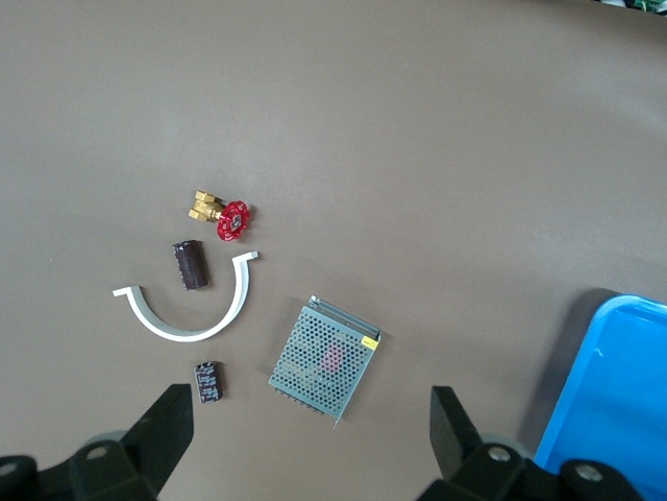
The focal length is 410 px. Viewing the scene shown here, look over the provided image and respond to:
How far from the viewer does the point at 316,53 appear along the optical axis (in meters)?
0.492

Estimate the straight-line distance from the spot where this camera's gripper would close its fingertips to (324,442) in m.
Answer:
0.414

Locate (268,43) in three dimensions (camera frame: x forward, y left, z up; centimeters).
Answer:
(49.8, 8.5, 26.2)

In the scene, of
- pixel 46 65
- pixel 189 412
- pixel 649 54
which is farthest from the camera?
pixel 46 65

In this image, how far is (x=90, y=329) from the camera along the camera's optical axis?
56.2 cm

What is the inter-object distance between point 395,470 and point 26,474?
0.509 meters

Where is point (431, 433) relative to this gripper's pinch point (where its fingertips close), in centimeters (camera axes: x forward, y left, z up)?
(-1.7, -4.5, -0.3)

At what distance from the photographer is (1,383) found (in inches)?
23.04

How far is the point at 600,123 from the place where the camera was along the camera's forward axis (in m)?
0.461

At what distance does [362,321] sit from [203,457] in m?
0.297

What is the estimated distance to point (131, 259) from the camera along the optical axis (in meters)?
0.545

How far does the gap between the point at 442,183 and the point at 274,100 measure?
9.12 inches

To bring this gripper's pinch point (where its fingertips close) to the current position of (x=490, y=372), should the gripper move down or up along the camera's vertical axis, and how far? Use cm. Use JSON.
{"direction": "down", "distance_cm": 8.3}

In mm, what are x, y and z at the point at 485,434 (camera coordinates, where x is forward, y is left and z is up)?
(508, -188, -227)

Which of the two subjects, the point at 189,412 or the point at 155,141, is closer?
the point at 189,412

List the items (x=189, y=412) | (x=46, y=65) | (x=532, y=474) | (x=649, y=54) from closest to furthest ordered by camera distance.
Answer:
(x=532, y=474), (x=189, y=412), (x=649, y=54), (x=46, y=65)

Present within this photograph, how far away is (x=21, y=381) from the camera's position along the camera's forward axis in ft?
1.907

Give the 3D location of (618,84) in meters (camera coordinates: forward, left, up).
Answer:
(0.455, -0.320, 0.194)

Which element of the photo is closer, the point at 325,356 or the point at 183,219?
the point at 325,356

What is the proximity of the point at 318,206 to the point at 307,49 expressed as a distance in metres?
0.191

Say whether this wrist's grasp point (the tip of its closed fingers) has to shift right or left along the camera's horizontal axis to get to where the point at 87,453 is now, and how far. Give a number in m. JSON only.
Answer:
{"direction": "left", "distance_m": 0.055}

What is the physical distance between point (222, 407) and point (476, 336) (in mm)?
349

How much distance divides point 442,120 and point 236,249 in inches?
11.95

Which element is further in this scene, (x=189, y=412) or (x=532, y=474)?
(x=189, y=412)

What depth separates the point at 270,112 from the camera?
1.658 feet

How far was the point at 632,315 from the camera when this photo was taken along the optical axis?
1.542 feet

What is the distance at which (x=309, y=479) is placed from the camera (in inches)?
21.32
